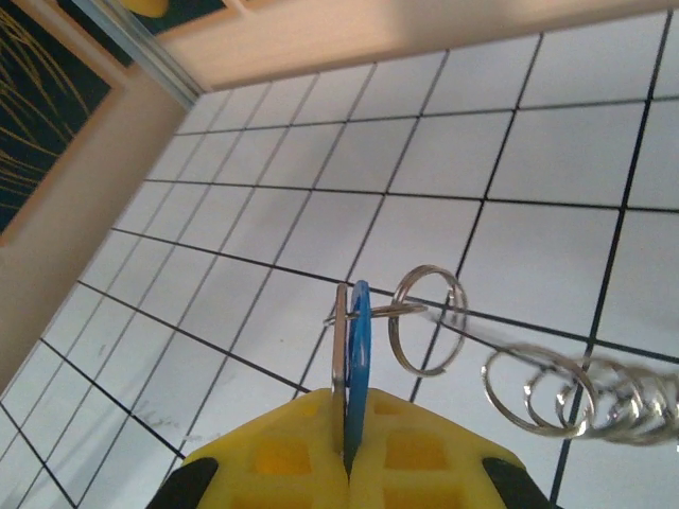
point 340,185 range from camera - 46 centimetres
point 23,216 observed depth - 65 centimetres
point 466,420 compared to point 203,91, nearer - Point 466,420
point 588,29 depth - 38 centimetres
